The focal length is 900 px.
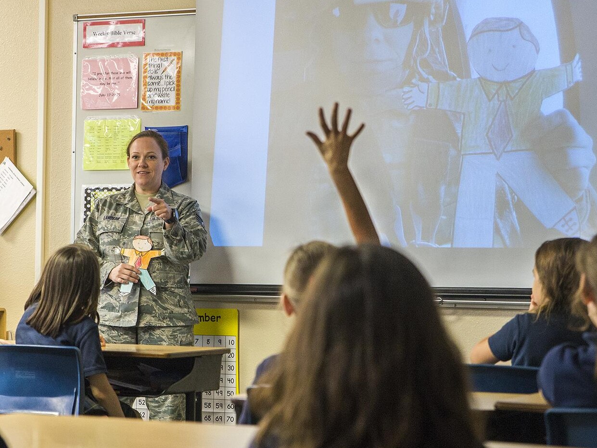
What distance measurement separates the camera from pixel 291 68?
4.63 metres

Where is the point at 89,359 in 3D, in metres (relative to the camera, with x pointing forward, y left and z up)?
(2.93, 0.69, -0.44)

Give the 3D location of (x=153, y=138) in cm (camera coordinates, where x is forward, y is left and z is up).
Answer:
(456, 73, 43)

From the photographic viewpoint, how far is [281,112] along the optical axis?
463 centimetres

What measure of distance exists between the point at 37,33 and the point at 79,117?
0.58 meters

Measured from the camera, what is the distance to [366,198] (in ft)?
14.8

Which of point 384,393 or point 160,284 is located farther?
point 160,284

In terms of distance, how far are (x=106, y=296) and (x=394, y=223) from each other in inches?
58.7

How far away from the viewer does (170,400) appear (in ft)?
14.7

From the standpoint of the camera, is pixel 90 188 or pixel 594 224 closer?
pixel 594 224

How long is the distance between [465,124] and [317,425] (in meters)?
3.52

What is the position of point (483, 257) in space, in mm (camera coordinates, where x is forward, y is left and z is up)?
(4302, -870, -158)

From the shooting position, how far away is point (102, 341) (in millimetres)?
3715

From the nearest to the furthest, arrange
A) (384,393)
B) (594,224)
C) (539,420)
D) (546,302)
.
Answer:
(384,393) → (539,420) → (546,302) → (594,224)

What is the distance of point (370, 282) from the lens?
100cm

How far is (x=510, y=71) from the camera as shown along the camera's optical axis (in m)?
4.30

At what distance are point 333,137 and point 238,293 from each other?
8.06ft

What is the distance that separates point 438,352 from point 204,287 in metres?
3.76

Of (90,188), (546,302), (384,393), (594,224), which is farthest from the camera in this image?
(90,188)

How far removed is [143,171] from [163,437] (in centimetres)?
311

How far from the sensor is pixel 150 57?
4.88 metres

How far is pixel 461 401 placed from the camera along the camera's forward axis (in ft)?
3.33

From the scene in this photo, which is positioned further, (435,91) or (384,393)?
(435,91)
